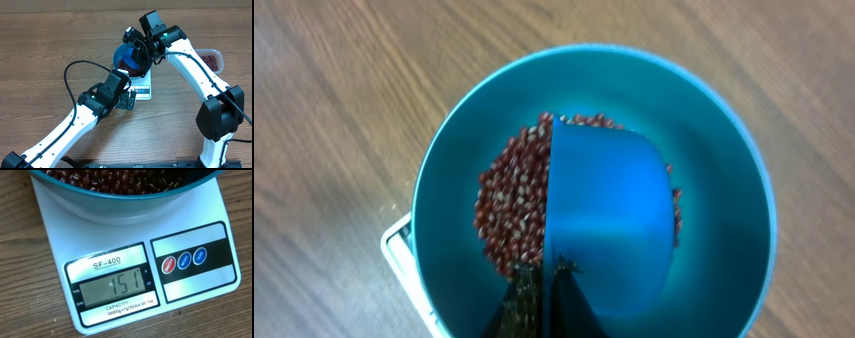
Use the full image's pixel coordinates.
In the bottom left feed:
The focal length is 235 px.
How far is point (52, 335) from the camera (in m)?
0.205
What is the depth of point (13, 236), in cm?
20.6
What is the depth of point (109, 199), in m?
0.112
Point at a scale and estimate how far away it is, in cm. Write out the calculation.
Position in the image: (56, 224)
Edges: (55, 258), (225, 210)
Span in the image = √((225 − 55)² + (258 − 210)²) = 177 px
True span ≈ 15.0 cm
Distance = focal length × true span ÷ span in the image = 235 × 15.0 ÷ 177 = 19.9 cm
